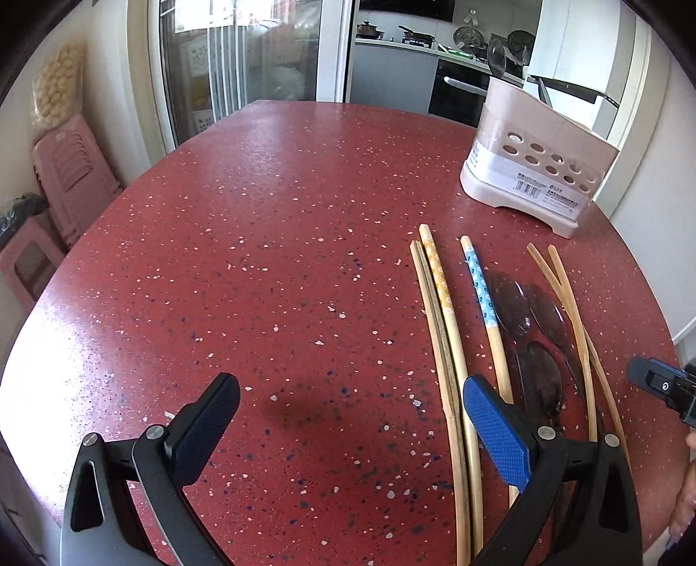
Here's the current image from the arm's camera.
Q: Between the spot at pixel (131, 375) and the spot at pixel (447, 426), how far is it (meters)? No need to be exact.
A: Close to 0.18 m.
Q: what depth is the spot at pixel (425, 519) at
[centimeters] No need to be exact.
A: Somewhere near 9 cm.
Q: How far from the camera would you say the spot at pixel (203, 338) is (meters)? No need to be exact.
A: Its depth is about 0.13 m.
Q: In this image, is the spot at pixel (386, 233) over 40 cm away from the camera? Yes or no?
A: No.
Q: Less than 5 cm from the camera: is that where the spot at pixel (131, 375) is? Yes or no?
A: No.
